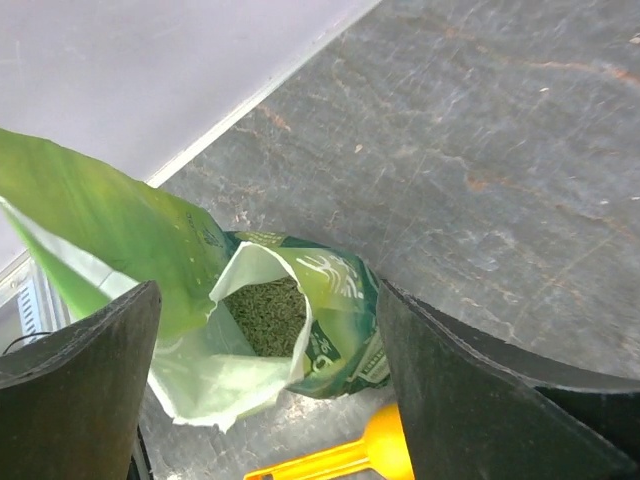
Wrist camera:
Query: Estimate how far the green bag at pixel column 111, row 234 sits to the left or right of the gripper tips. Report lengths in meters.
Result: left: 0.072 metres
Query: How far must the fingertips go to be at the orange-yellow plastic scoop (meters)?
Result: 0.253 metres
